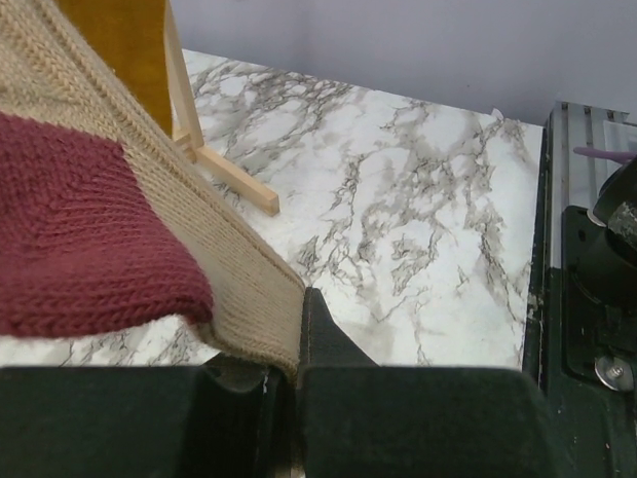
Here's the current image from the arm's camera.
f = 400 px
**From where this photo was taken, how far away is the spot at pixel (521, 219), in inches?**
Approx. 16.9 inches.

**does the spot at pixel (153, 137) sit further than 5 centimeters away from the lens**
Yes.

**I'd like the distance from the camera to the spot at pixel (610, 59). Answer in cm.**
Approx. 50.4 centimeters.

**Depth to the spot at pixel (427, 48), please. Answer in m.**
Approx. 0.572 meters.

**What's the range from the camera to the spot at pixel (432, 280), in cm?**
Approx. 37.9 centimeters.

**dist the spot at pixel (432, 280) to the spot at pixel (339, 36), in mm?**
Approx. 415 millimeters.

